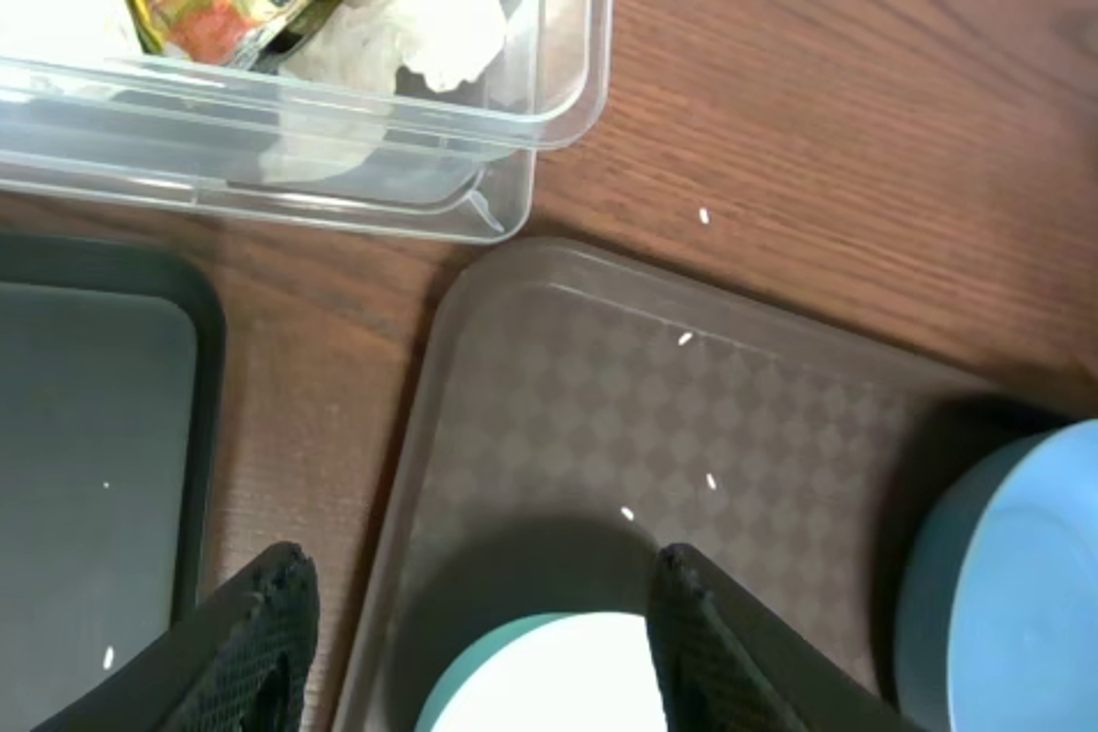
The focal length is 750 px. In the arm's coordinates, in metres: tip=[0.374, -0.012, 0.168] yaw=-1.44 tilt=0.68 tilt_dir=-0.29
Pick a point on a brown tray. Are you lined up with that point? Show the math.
Brown tray: pixel (647, 413)
Going straight down, the gripper lands at: (317, 488)
Offset right in the picture ≈ 0.128 m
Offset up in the picture ≈ 0.028 m
Picture right, in the arm's axes = (cos(yaw), sin(yaw)) = (cos(-1.44), sin(-1.44)) = (0.130, -0.991)
Picture up, in the arm's axes = (-sin(yaw), cos(yaw)) = (0.991, 0.130)
Move = offset right · picture right + offset up · picture up = 0.128 · (0.130, -0.991) + 0.028 · (0.991, 0.130) = (0.044, -0.123) m
Target = tip + move = (0.374, -0.012) + (0.044, -0.123) = (0.418, -0.135) m
Length of the move = √(0.044² + (-0.123)²) = 0.131 m
Lined up (within 0.02 m)? 0.131 ≥ 0.02, so no
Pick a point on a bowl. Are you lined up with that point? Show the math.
Bowl: pixel (1053, 608)
Going straight down, the gripper lands at: (317, 488)
Offset right in the picture ≈ 0.339 m
Offset up in the picture ≈ -0.061 m
Picture right, in the arm's axes = (cos(yaw), sin(yaw)) = (cos(-1.44), sin(-1.44)) = (0.130, -0.991)
Picture up, in the arm's axes = (-sin(yaw), cos(yaw)) = (0.991, 0.130)
Move = offset right · picture right + offset up · picture up = 0.339 · (0.130, -0.991) + (-0.061) · (0.991, 0.130) = (-0.016, -0.344) m
Target = tip + move = (0.374, -0.012) + (-0.016, -0.344) = (0.358, -0.356) m
Length of the move = √((-0.016)² + (-0.344)²) = 0.344 m
Lined up (within 0.02 m)? 0.344 ≥ 0.02, so no
